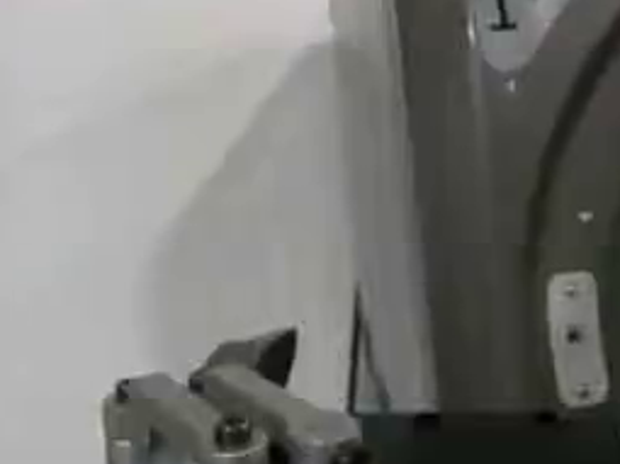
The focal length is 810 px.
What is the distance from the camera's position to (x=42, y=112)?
1264 mm

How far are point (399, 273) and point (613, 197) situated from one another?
0.175m

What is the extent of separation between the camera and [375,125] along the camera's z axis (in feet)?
2.141

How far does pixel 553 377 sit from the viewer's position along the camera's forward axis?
1.639 feet

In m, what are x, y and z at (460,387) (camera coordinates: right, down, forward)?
(0.097, 0.099, 0.516)

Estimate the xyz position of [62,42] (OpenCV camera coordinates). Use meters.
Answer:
(-0.369, -0.289, 1.265)

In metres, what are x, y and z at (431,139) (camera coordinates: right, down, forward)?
(0.080, -0.061, 0.521)

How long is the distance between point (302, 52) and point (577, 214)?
33.57 inches

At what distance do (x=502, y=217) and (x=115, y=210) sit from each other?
876mm

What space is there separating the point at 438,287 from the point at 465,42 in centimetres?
16.1

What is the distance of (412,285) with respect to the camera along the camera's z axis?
55.6cm

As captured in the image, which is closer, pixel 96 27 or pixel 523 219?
pixel 523 219

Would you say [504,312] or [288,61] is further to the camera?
[288,61]

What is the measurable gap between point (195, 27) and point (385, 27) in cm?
78.0

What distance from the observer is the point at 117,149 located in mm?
1271

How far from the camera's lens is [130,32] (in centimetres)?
127.2

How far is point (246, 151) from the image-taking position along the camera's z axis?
1.284 meters

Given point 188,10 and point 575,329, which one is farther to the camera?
point 188,10

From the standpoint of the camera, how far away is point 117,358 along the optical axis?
4.175 ft

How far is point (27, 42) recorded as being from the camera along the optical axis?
1262 millimetres

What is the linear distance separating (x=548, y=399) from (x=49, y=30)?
1.022 m
